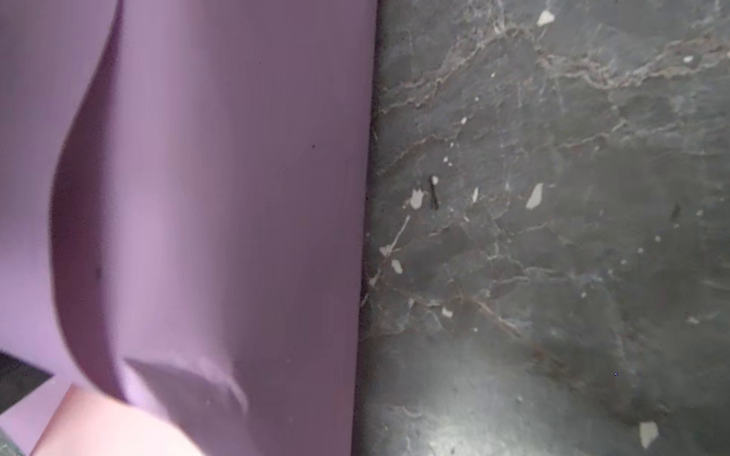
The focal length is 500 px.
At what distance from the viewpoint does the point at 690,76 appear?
0.108 metres

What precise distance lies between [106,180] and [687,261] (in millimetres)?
124

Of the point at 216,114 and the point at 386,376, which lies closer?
the point at 216,114

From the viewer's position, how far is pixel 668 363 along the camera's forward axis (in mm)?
109

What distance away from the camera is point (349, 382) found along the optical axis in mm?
150

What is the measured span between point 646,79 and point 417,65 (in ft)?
0.217

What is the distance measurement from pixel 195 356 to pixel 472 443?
79 millimetres

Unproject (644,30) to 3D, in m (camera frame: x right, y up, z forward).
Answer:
(0.069, 0.046, 0.114)

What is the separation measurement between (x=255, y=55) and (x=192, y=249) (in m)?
0.041

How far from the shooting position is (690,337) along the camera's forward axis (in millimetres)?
106

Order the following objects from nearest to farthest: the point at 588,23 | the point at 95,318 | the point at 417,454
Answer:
1. the point at 95,318
2. the point at 588,23
3. the point at 417,454

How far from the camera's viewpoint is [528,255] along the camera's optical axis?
5.10 inches

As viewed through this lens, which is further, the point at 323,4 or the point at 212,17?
the point at 323,4

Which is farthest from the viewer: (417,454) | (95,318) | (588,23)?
(417,454)

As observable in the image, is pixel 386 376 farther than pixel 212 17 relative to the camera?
Yes

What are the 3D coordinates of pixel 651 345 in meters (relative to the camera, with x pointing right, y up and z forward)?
(0.069, -0.027, 0.111)

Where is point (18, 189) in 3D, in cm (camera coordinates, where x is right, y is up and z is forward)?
(-6.6, 0.7, 11.1)

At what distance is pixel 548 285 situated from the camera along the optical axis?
0.414 feet

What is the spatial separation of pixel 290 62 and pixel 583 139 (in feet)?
0.246

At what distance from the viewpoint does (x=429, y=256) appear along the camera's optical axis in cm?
14.8

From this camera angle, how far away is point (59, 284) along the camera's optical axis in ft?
0.335

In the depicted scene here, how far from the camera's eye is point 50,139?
0.106 m
